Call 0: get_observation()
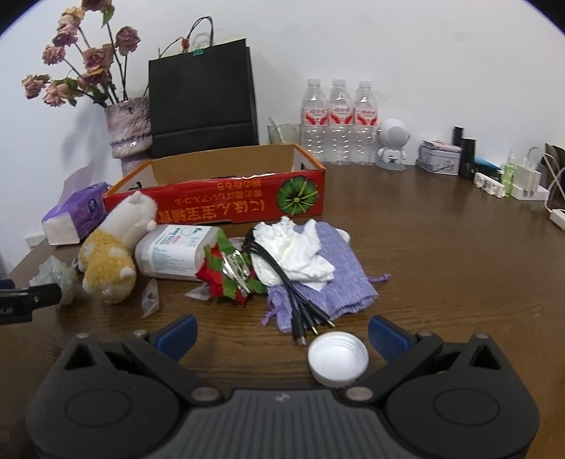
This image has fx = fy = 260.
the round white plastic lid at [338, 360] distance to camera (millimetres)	167
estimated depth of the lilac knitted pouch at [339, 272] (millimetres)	238
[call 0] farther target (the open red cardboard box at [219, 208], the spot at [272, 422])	open red cardboard box at [219, 208]
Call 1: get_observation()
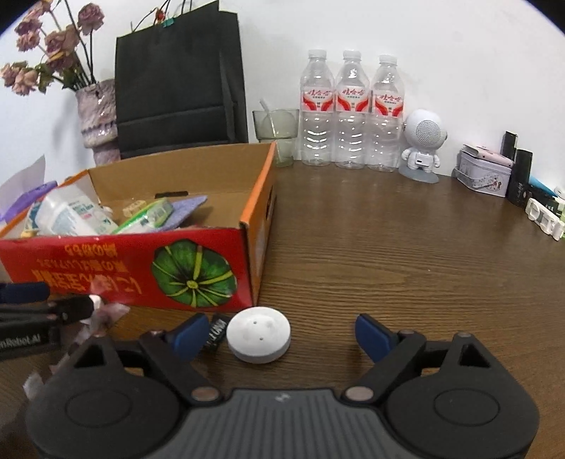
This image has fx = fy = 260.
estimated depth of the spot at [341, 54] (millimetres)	383
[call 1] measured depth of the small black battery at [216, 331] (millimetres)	167
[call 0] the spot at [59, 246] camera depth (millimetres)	374
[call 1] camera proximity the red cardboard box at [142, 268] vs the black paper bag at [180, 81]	red cardboard box
